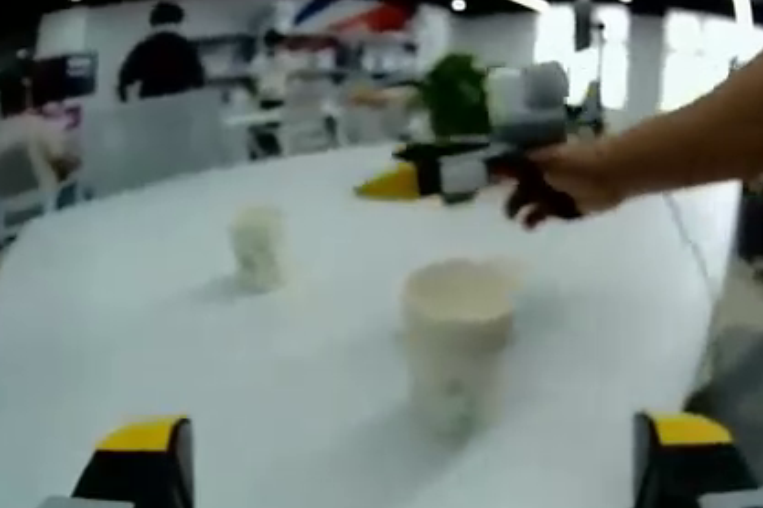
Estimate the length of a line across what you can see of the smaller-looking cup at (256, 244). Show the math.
Real span ≈ 9.8 cm
Edges: (256, 207), (256, 291)
Span in the image = 291 − 207 = 84 px
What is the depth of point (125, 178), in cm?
89.8
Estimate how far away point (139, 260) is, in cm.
50.0
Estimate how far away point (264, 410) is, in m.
0.270
